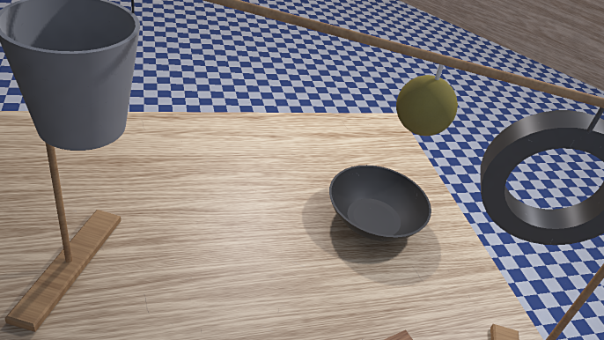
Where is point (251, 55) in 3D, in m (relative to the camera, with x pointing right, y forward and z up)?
(-0.232, 2.448, 0.531)

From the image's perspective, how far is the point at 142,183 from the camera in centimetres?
70.6

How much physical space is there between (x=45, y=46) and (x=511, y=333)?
21.39 inches

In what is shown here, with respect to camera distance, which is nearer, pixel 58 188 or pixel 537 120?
pixel 537 120

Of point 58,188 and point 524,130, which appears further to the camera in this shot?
point 58,188

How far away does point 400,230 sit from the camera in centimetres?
70.4

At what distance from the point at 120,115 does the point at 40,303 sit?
0.26m

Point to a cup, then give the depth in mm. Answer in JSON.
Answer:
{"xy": [71, 81], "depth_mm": 344}

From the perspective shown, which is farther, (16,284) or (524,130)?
(16,284)

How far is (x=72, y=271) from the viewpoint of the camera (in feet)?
1.87

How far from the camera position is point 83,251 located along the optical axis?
0.59 meters

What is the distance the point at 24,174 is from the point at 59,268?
0.580 feet

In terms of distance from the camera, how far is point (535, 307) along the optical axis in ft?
5.04

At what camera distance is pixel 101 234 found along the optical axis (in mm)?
615

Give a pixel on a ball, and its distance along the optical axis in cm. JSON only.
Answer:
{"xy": [426, 105], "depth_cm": 34.9}

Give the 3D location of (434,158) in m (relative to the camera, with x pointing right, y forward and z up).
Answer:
(0.519, 2.041, 0.043)

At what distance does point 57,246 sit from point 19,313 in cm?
9.7

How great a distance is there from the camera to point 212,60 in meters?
2.35

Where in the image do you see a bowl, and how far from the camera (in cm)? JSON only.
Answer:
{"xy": [379, 203], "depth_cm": 74.3}

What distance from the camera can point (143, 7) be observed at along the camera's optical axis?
2644 mm
